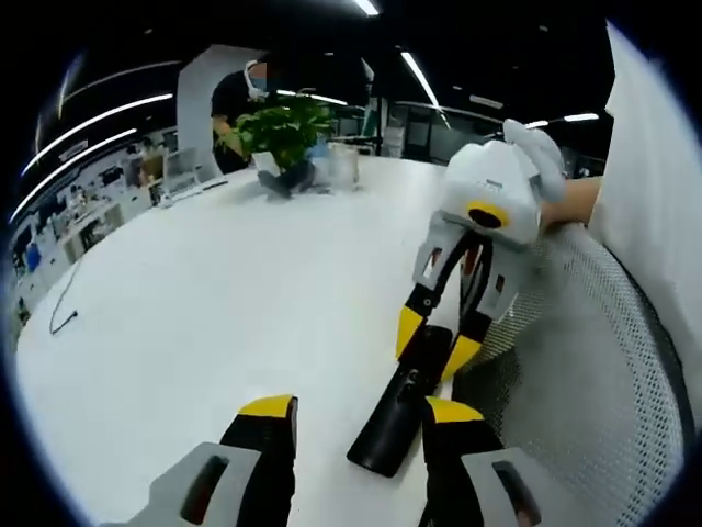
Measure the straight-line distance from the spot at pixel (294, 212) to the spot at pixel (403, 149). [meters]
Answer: 5.642
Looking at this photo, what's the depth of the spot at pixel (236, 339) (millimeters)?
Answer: 214
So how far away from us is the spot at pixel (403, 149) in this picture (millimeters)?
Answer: 5017
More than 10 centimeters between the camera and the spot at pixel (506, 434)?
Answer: Yes
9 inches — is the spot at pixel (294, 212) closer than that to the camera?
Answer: No
